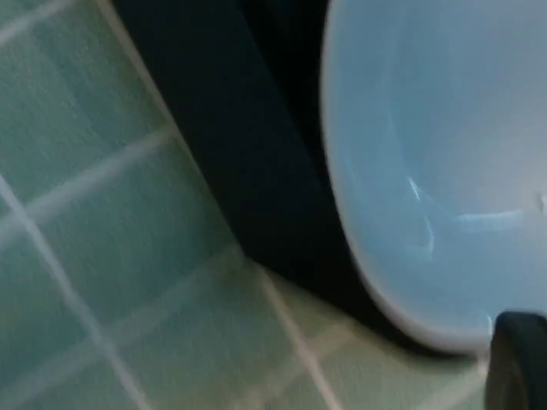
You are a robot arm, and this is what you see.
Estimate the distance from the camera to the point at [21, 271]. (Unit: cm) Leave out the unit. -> 18.8
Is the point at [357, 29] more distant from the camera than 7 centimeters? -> yep
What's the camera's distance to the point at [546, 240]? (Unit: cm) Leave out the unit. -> 21.3
